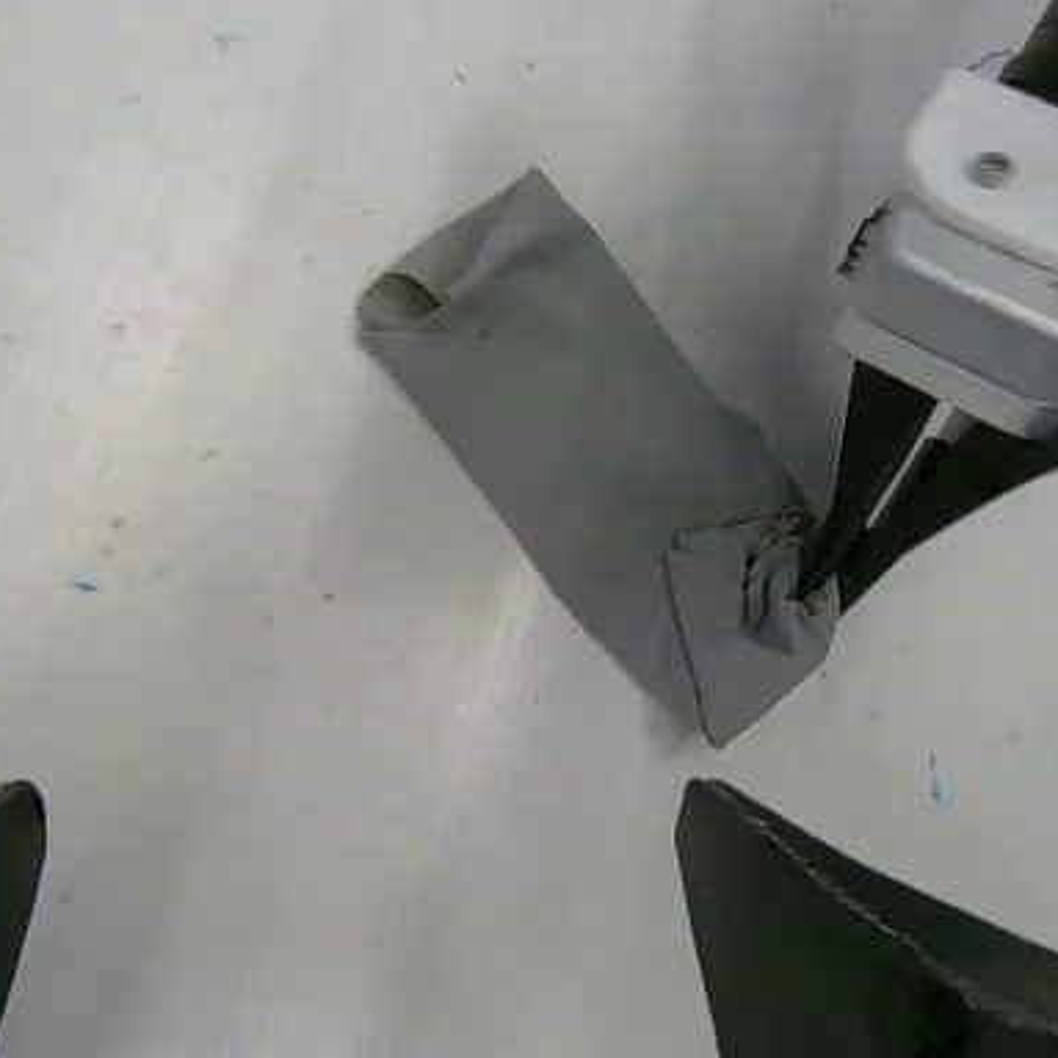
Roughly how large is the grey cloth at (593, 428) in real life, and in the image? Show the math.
Physical size ≈ 17.1 cm
Opposite edges: (441, 231), (793, 685)
Apparent size = √((793 - 441)² + (685 - 231)²) = 574 px
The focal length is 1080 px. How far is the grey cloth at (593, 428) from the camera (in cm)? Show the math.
Distance = focal length · physical size / apparent size = 1080 · 17.1 / 574 = 32.2 cm
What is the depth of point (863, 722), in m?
0.342
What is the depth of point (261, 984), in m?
0.278
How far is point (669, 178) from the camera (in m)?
0.339
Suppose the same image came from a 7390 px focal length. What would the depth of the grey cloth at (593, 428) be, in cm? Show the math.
Distance = focal length · physical size / apparent size = 7390 · 17.1 / 574 = 220.2 cm
